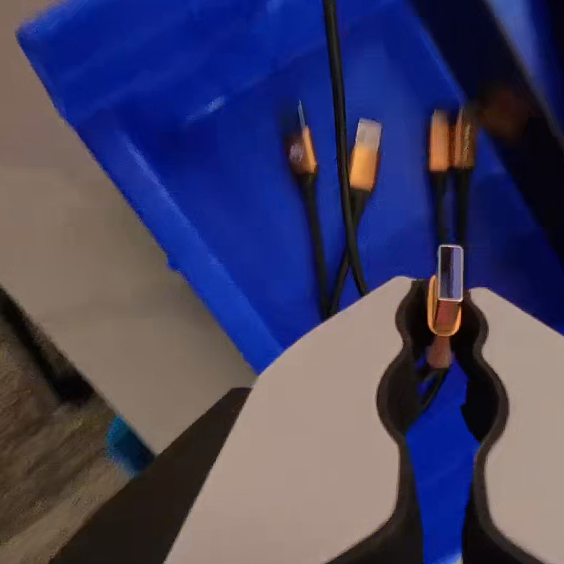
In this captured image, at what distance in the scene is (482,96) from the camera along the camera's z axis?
0.258m

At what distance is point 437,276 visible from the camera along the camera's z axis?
0.375ft

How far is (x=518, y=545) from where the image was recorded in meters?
0.063

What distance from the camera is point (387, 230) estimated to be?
0.290 metres

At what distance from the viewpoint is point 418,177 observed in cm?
28.8

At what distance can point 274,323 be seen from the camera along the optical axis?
296 millimetres

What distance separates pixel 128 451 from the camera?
82.2 centimetres
